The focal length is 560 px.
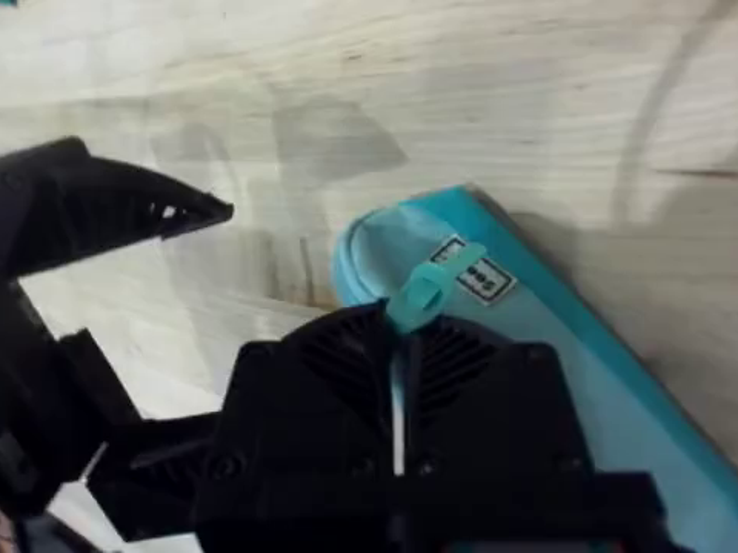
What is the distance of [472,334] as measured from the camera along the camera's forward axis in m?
0.167

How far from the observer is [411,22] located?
0.883 feet

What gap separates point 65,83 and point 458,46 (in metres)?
0.365

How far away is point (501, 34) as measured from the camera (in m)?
0.244

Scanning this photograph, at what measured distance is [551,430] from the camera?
122 mm

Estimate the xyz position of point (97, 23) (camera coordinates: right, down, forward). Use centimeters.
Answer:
(-20.2, -18.9, 42.4)

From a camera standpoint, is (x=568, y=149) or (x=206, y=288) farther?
(x=206, y=288)

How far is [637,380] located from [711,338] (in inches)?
1.37

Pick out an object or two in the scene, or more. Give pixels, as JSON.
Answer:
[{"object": "small label", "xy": [466, 274]}]

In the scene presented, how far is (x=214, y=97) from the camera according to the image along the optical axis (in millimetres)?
366

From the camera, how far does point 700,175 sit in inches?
8.34

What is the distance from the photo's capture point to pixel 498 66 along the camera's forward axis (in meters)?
0.249

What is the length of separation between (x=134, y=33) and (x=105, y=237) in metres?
0.244

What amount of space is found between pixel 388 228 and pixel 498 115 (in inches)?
2.95

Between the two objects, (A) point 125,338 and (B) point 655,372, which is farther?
(A) point 125,338

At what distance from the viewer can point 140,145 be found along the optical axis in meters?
0.429

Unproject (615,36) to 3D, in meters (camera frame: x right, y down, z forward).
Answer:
(0.098, -0.095, 0.217)
